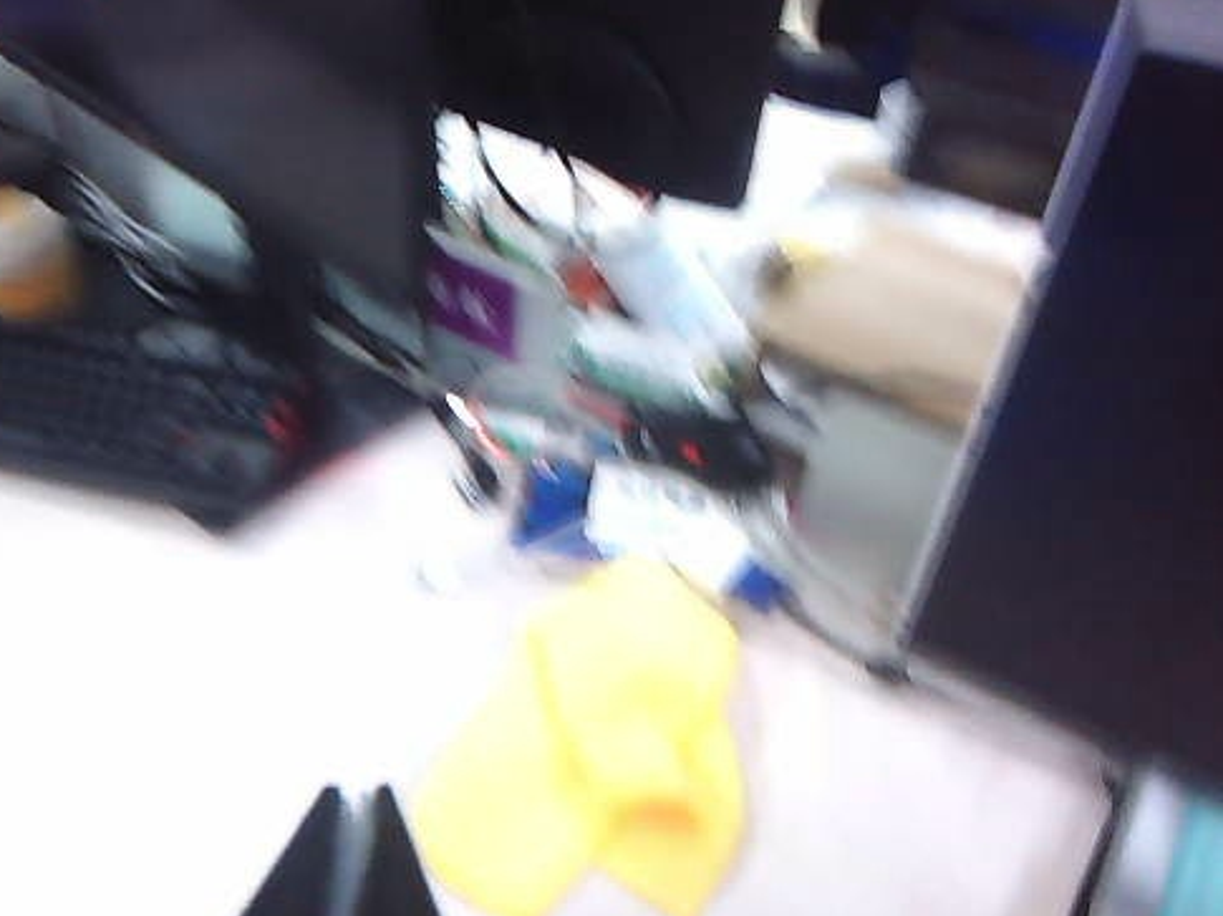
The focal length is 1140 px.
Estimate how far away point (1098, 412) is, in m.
0.418
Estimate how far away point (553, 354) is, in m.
0.848
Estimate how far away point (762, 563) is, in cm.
76.7
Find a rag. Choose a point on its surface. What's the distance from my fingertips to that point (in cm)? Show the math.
Where the fingertips would meet: pixel (353, 801), depth ~ 9.6 cm
Rag: pixel (611, 778), depth ~ 63.1 cm
Ahead = object depth - fingertip depth = 63.1 - 9.6 = 53.5 cm
Right of the fingertips ~ 9.2 cm
Down from the fingertips ~ 19.5 cm
Distance = sqrt(ahead**2 + right**2 + down**2) = sqrt(53.5**2 + 9.2**2 + 19.5**2) = 57.7 cm
